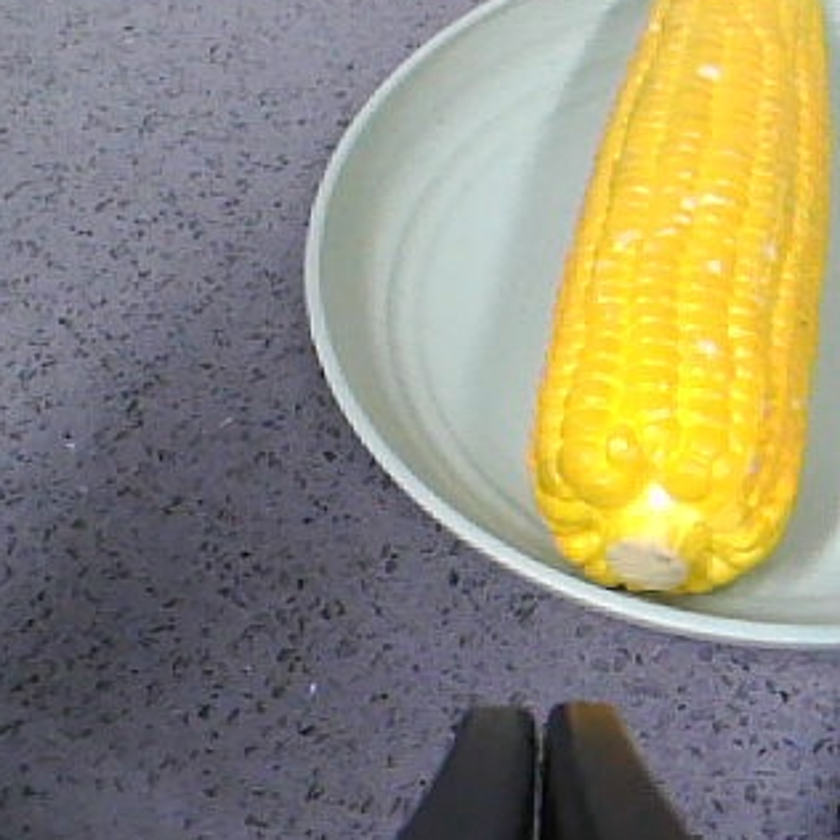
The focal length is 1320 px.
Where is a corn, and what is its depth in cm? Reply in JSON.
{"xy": [668, 434], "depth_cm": 21.3}
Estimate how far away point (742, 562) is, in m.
0.223
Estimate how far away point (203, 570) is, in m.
0.255
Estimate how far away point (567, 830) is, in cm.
9.6
